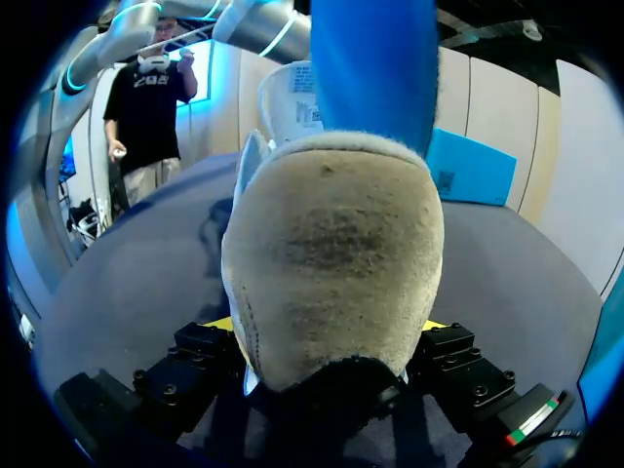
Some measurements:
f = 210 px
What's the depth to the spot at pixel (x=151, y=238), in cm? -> 21.2cm.
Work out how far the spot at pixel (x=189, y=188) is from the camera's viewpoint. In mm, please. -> 380mm.
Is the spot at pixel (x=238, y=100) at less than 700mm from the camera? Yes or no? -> No.
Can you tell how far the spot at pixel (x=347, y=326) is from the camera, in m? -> 0.052m.
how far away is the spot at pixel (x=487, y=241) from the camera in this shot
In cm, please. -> 24.3cm.
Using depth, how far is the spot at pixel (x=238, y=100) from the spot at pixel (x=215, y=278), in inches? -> 77.2in.
